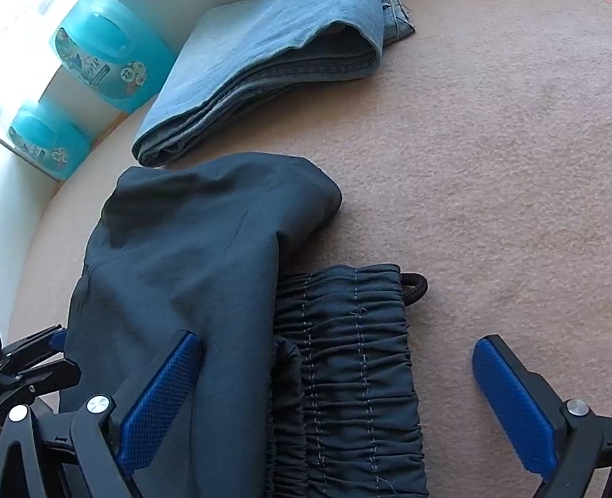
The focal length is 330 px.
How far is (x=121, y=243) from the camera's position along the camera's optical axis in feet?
0.665

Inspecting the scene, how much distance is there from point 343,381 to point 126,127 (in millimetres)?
545

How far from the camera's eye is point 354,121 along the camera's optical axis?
0.192 meters

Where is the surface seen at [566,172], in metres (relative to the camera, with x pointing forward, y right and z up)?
(0.114, 0.119, 0.035)

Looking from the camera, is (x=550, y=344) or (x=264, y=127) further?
(x=264, y=127)

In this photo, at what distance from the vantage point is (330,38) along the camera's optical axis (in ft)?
0.638

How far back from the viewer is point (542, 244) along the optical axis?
0.361 feet

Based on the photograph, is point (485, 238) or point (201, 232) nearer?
point (485, 238)

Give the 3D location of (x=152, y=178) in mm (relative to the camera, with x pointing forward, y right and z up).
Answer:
(191, -99, 44)

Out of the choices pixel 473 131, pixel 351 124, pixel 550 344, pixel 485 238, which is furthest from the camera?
pixel 351 124

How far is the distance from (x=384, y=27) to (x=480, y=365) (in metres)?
0.227

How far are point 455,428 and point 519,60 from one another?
208 millimetres

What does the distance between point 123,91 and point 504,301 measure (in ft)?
1.892

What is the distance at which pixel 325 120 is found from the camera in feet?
0.675

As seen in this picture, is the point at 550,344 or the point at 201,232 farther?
the point at 201,232

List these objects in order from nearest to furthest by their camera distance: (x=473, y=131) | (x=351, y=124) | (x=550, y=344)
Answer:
(x=550, y=344) → (x=473, y=131) → (x=351, y=124)

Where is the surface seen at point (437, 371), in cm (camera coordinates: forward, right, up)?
(11.4, 5.0, -4.8)

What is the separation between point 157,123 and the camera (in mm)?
254

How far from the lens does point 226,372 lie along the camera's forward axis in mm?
103

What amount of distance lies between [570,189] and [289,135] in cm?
17.5

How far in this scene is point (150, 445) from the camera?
0.246ft

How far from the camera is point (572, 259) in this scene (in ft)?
0.331

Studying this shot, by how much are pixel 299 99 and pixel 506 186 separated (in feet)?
0.540
